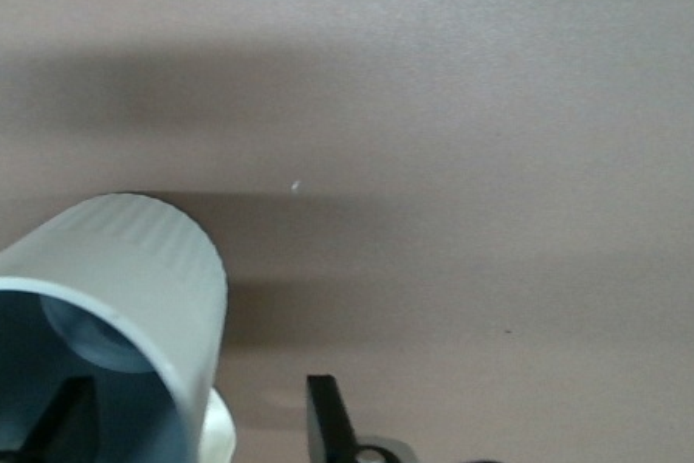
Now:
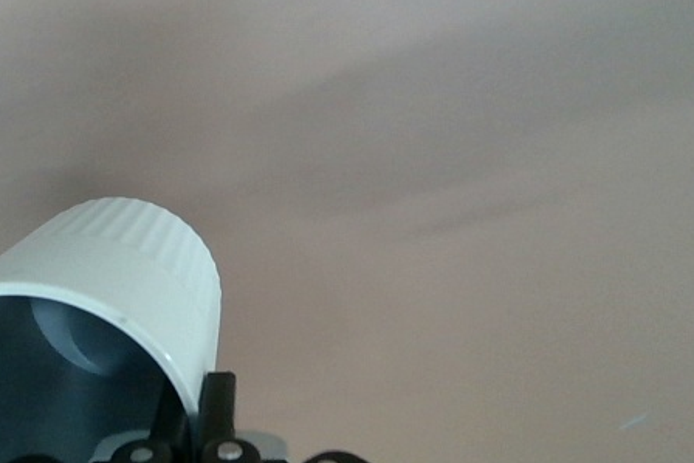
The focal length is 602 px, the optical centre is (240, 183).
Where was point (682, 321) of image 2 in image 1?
out of view
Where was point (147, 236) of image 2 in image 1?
moved
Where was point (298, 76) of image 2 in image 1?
out of view
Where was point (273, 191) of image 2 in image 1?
out of view
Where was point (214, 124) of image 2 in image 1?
out of view
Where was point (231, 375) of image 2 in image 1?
on the gripper
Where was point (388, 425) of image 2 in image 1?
out of view
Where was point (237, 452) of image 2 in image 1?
on the gripper
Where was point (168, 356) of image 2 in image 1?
moved
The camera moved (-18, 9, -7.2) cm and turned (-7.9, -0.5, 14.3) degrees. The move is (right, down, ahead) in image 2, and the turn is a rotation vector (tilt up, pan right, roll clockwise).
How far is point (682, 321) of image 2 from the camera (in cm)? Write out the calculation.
In image 1: out of view, so can't triangulate
Estimated depth: about 37.0 cm
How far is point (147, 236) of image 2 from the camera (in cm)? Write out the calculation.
In image 1: it moved, so can't triangulate
Estimated depth: about 17.2 cm
